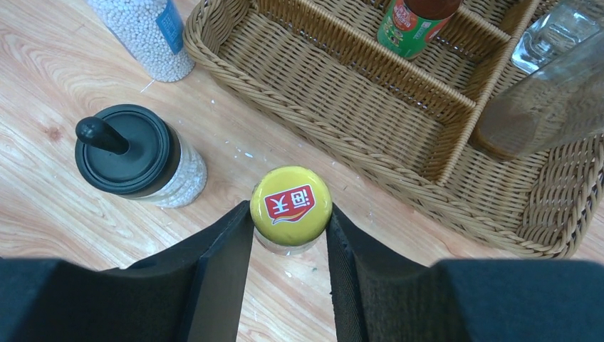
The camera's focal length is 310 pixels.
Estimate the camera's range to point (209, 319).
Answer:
about 7.8 cm
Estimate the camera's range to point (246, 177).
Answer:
about 31.4 cm
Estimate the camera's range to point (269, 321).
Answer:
about 28.8 cm
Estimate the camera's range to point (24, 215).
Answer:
about 29.2 cm
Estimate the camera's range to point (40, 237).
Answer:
about 28.9 cm
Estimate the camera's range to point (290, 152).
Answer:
about 32.2 cm
